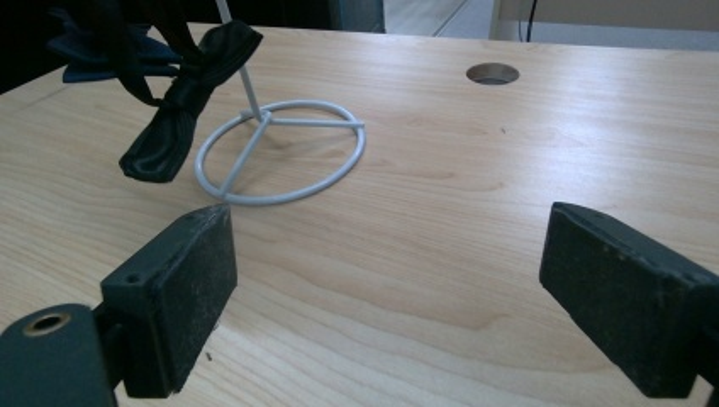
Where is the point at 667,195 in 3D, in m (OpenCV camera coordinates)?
(0.187, -0.004, 0.222)

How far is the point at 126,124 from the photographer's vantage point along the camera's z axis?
14.15 inches

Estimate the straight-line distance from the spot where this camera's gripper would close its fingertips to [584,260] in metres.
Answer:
0.052

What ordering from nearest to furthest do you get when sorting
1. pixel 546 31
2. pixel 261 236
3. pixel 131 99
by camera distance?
pixel 261 236 → pixel 131 99 → pixel 546 31

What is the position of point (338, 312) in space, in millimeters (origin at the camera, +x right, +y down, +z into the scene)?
(-10, 56, 189)

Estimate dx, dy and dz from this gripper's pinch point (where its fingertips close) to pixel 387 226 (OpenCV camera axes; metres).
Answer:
(0.009, 0.008, 0.114)

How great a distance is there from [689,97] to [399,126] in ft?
0.764

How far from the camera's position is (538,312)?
17.8 centimetres

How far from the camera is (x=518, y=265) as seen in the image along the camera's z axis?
19.8 centimetres

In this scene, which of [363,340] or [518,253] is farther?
[518,253]

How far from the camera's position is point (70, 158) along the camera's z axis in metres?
0.324

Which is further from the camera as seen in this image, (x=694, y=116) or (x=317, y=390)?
(x=694, y=116)

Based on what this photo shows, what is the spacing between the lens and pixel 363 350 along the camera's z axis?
17.3cm

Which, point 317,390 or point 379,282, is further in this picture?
point 379,282

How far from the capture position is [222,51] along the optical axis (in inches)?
7.34

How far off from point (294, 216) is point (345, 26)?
5.206ft

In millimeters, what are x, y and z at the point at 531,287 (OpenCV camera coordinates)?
(88, 43, 188)

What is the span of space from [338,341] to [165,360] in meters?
0.122

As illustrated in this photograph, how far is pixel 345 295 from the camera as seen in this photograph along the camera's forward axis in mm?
196

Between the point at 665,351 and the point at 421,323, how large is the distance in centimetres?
12.4

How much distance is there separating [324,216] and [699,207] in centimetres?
22.2

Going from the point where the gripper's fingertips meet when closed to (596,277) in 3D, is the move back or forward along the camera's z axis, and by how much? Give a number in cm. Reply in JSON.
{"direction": "back", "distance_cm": 3.5}

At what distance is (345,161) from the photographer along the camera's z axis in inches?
10.92

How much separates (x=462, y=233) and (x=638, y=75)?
0.255 m

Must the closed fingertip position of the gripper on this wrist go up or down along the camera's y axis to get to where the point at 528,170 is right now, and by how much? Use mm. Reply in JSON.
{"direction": "up", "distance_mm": 29}

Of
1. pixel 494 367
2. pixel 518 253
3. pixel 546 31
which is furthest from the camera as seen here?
pixel 546 31

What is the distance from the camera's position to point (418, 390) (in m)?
0.158
